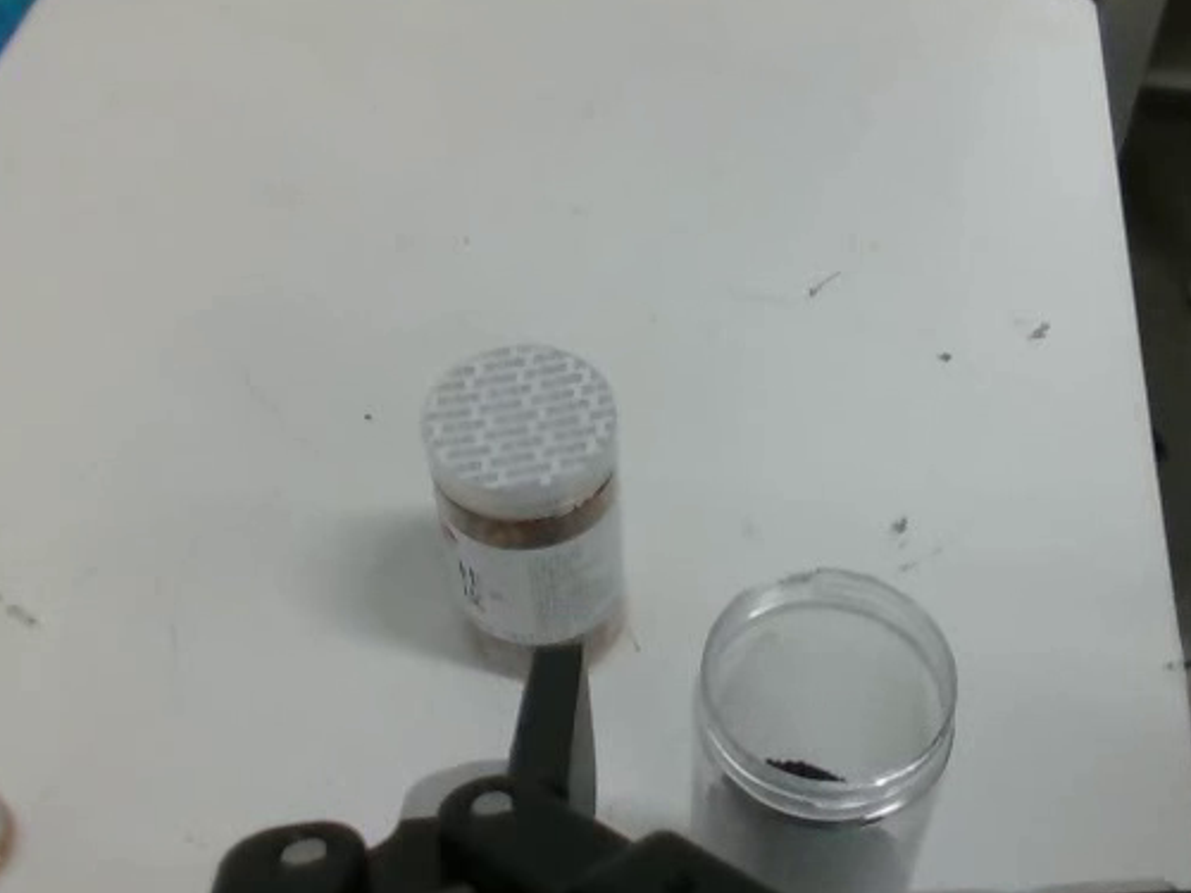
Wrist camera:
Q1. will need to grip the white lid, how wide is it
A1. about 0.06 metres

Q2. Guess how far the white lid is from the lens.
A2. about 0.46 metres

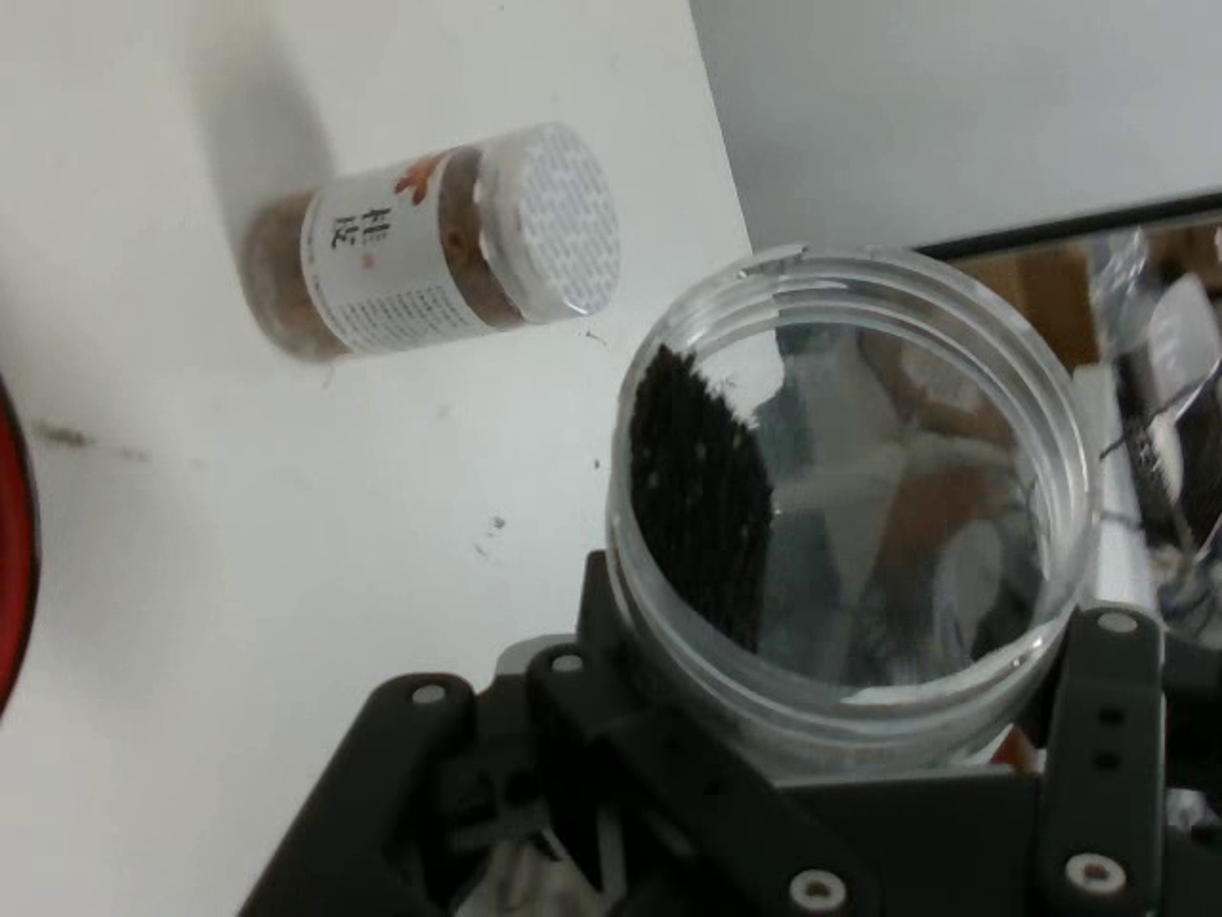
Q3. will need to grip the spice jar located at 485,237, how wide is it
A3. about 0.06 metres

Q4. Guess how far the spice jar located at 485,237 is from the lens.
A4. about 0.36 metres

